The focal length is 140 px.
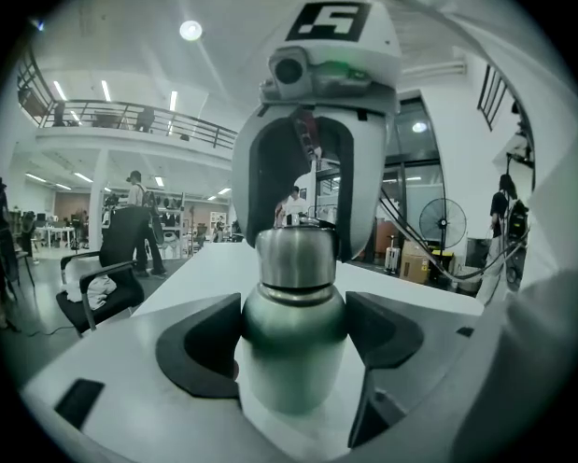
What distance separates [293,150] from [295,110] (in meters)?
0.036

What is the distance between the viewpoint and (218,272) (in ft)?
1.346

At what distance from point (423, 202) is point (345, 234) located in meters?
3.946

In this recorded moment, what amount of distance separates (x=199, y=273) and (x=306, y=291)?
437mm

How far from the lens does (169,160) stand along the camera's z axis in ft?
8.344

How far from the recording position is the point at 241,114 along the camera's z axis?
11.536 ft

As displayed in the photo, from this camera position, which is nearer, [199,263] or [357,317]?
[357,317]

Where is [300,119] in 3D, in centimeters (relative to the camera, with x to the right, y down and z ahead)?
(0.8, -8.2, 8.6)

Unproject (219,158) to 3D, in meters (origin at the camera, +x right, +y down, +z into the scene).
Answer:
(-1.823, -1.916, 3.235)

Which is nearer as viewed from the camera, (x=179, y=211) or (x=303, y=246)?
(x=303, y=246)

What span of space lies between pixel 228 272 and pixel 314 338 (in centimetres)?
41.3

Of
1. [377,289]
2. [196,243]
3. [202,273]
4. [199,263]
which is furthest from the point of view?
[196,243]

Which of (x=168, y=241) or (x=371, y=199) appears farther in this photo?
(x=168, y=241)

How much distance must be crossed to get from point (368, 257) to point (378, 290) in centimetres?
358.8

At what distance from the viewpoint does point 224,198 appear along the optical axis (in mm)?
4324

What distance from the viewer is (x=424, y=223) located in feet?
8.053

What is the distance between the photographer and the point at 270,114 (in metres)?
0.084

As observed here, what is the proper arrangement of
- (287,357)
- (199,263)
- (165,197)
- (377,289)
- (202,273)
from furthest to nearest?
(165,197), (199,263), (202,273), (377,289), (287,357)

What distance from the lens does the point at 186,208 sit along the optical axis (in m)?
3.561

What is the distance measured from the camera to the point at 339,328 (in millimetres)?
72

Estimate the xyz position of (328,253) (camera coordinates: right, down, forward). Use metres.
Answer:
(0.021, 0.012, 0.075)

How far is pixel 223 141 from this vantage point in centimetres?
331.9

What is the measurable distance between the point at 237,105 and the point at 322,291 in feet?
17.678
